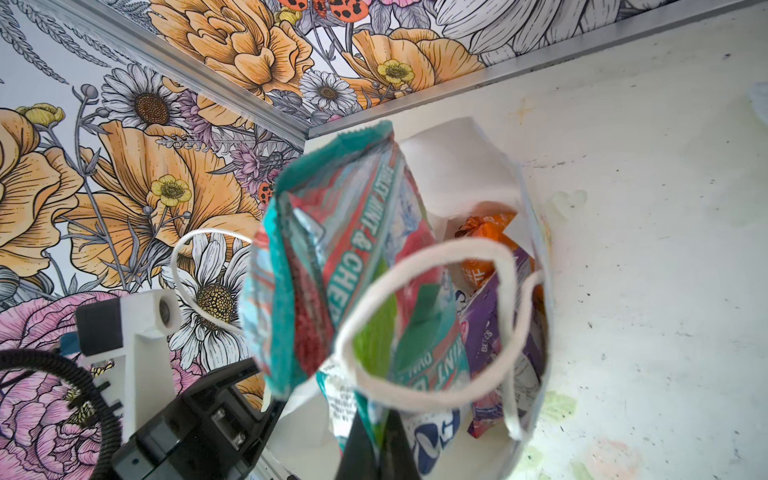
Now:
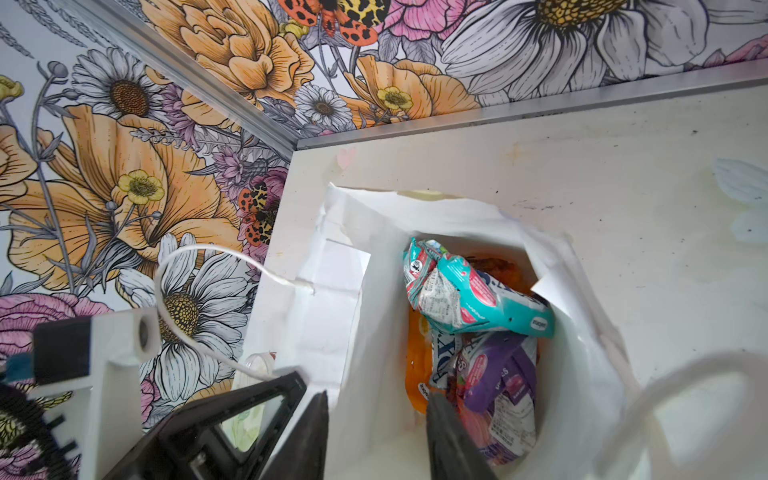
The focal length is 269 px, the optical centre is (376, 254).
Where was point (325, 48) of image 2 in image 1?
[320, 30]
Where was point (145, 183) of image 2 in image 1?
[173, 186]
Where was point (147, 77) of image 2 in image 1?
[164, 86]
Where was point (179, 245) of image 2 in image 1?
[209, 241]
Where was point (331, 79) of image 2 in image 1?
[331, 62]
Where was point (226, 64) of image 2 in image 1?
[232, 63]
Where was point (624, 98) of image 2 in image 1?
[644, 30]
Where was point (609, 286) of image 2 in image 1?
[628, 240]
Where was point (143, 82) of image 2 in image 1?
[162, 92]
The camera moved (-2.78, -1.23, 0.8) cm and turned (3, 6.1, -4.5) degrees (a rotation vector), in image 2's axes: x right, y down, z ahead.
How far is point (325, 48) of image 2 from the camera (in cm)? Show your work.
Match in image 1: (320, 30)
Lens distortion: small, but non-square pixels can throw off triangulation
Estimated depth ≈ 41.2 cm
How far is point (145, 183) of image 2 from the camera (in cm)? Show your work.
Match in image 1: (173, 186)
Lens distortion: small
Without the rotation = (173, 186) rotated by (-3, -6.1, 4.5) degrees = (134, 177)
Parallax in x = 134 − 145 = -11 px
Pixels from centre = 134 − 376 = -242 px
Depth = (focal length × move right − pixels from centre × move ahead) ÷ parallax = (269 × (-2.78) − (-242) × 0.8) ÷ (-11) = (-747.82 − (-193.6)) ÷ (-11) = -554.22 ÷ (-11) = 50.4 cm
